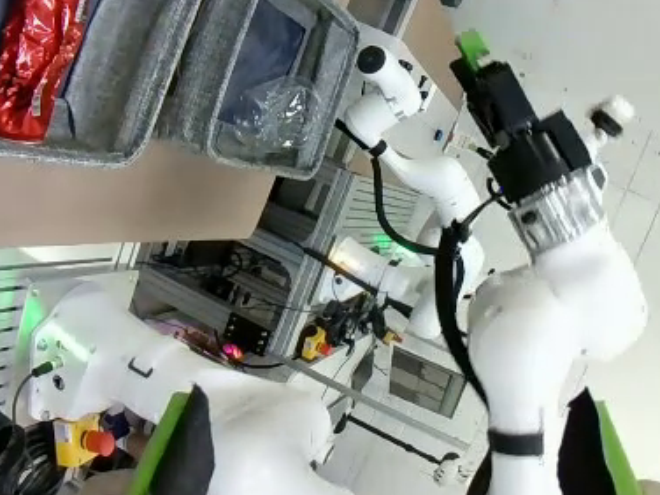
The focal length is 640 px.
Between pixel (518, 229) and pixel (4, 35), the more distant from the lens is pixel (518, 229).
Between pixel (624, 79) and pixel (395, 104), the more distant from the lens is pixel (624, 79).
Between pixel (408, 360) and pixel (569, 286), the more distant from the lens is pixel (408, 360).
